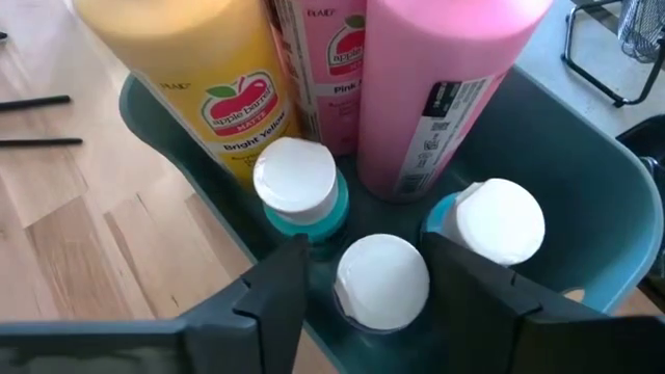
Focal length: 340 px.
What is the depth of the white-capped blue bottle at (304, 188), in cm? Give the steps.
Real size ≈ 2.7 cm
Endpoints: (264, 208), (339, 171)
Size in pixels = √((339 - 264)² + (208 - 171)²) = 84 px
Depth = focal length · real size / size in pixels = 340 · 2.7 / 84 = 10.9 cm
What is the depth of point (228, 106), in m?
0.116
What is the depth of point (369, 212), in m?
0.205
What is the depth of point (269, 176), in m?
0.109
